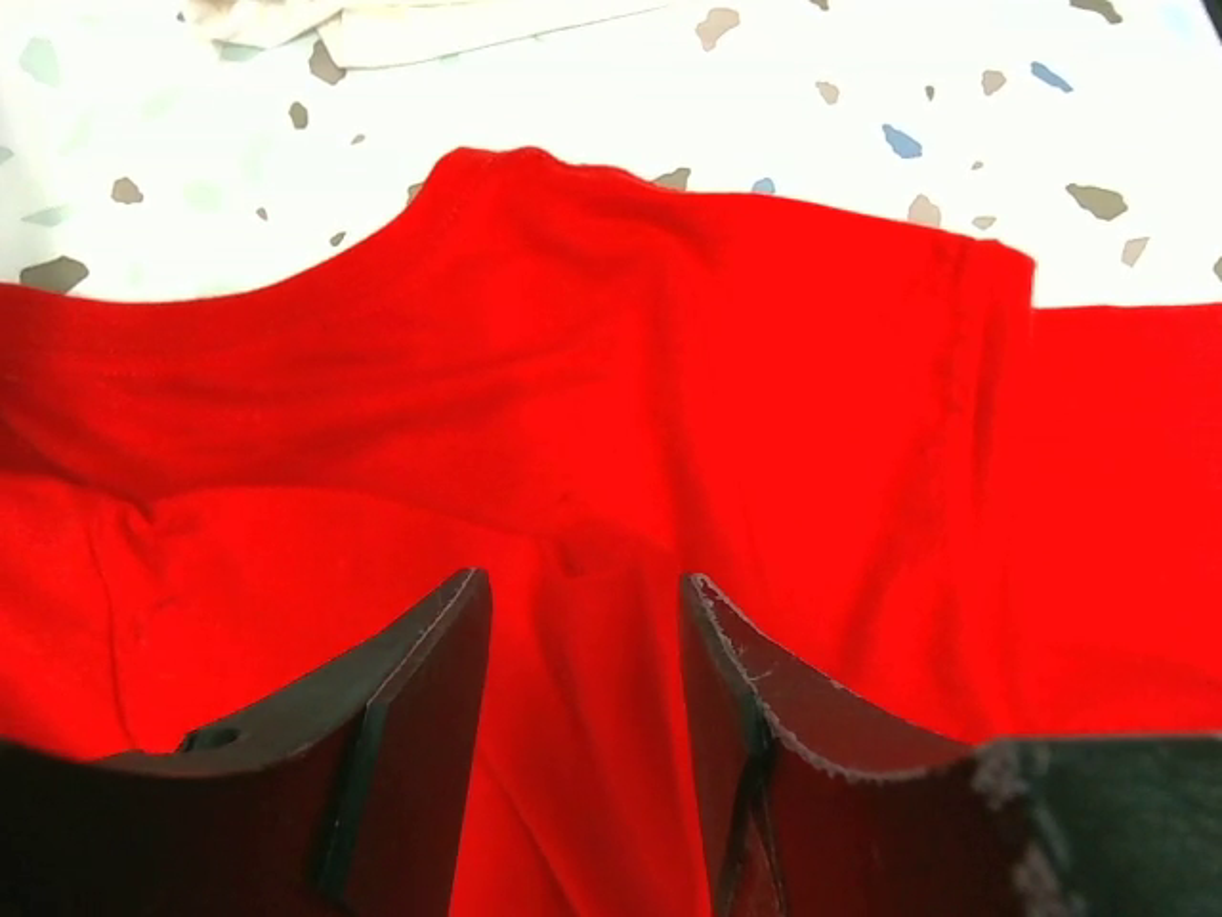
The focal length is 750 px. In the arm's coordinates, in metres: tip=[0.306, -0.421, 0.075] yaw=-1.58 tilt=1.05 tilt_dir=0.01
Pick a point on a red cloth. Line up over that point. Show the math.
Red cloth: pixel (587, 383)
Where the gripper would land: (596, 596)
Offset right in the picture ≈ -0.004 m
Offset up in the picture ≈ 0.060 m
Picture right, in the arm's axes = (cos(yaw), sin(yaw)) = (cos(-1.58), sin(-1.58)) = (-0.009, -1.000)
Picture up, in the arm's axes = (-sin(yaw), cos(yaw)) = (1.000, -0.009)
Move = offset right × picture right + offset up × picture up = -0.004 × (-0.009, -1.000) + 0.060 × (1.000, -0.009) = (0.060, 0.003) m
Goal = tip + move = (0.306, -0.421) + (0.060, 0.003) = (0.366, -0.418) m
Length of the move = √(0.060² + 0.003²) = 0.060 m
Lined up to begin with (within 0.02 m)? 0.060 ≥ 0.02, so no
